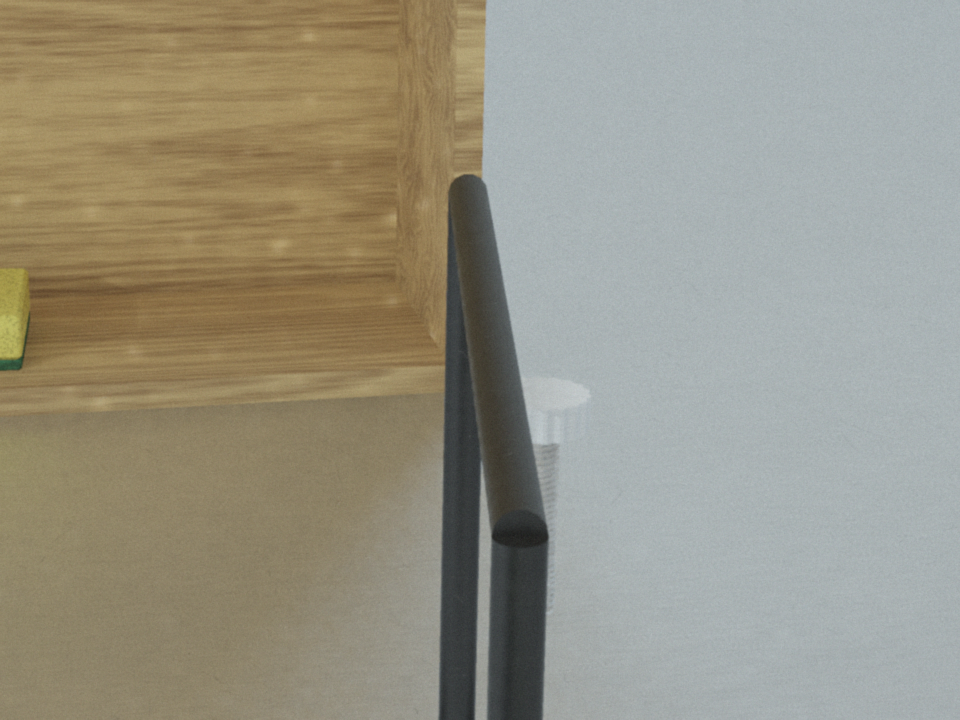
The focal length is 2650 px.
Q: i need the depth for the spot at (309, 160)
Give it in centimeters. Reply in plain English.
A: Maybe 153 centimeters.
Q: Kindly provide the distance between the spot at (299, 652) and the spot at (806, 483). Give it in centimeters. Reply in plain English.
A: About 32 centimeters.
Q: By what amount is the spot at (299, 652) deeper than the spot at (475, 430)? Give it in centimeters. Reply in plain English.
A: That's about 17 centimeters.
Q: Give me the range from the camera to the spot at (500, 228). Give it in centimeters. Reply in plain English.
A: About 174 centimeters.
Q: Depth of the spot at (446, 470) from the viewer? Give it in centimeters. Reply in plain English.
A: It's about 96 centimeters away.
